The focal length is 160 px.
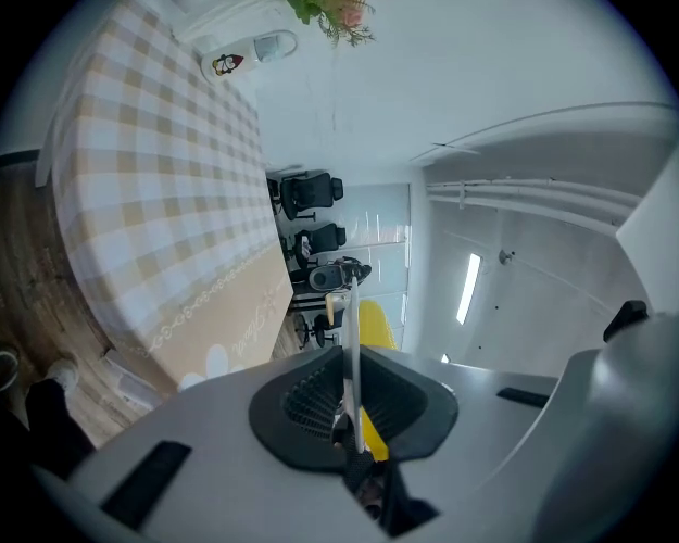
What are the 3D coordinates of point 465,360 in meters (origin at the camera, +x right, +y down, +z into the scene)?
(2.907, 2.096, 2.976)

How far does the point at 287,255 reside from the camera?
2.625m

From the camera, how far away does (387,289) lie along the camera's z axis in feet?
10.997

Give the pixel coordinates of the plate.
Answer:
[350, 342]

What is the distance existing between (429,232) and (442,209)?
20.86 inches

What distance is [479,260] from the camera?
176.6cm

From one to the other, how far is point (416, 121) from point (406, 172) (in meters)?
1.880

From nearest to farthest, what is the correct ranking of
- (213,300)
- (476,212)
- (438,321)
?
(213,300)
(476,212)
(438,321)

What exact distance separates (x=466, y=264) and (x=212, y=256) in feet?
11.240

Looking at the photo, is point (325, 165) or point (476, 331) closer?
point (325, 165)

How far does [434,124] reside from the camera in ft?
2.606

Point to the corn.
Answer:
(378, 326)

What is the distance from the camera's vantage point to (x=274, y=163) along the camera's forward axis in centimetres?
149.4

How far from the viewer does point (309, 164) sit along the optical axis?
1.803 metres

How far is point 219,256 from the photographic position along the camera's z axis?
0.305 metres

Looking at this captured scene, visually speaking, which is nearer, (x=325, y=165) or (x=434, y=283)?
(x=325, y=165)

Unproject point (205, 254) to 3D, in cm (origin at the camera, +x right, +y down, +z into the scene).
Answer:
(-25.6, -3.0, 26.4)

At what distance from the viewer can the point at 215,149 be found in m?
0.268

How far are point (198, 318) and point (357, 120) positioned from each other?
4.020ft
